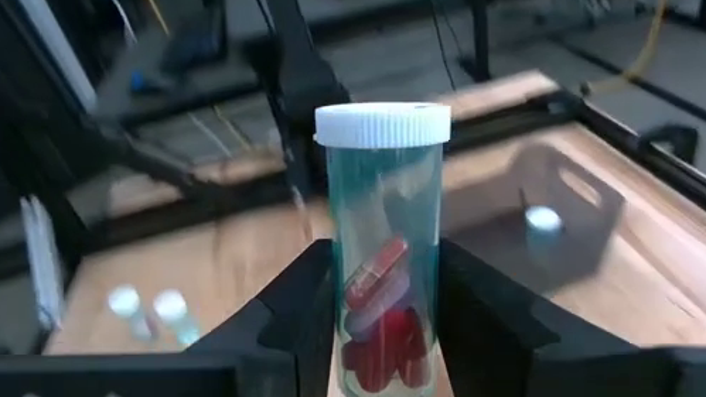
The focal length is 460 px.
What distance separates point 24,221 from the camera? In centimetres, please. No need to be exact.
Estimated at 56 cm.
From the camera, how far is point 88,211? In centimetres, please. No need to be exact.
Roughly 62 cm from the viewpoint.
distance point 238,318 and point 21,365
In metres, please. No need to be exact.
Approximately 0.03 m.
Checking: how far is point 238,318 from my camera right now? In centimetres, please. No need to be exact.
Looks like 7 cm.
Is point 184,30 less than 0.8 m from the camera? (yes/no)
no
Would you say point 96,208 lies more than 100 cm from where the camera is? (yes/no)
no
